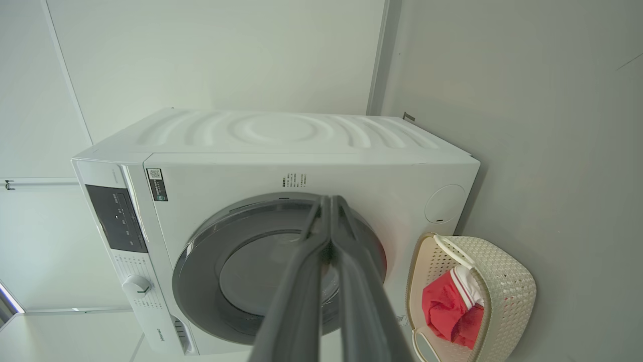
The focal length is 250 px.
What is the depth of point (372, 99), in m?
0.978
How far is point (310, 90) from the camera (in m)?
0.943
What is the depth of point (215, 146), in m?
0.482
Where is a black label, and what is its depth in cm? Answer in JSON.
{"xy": [157, 184], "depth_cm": 43.0}
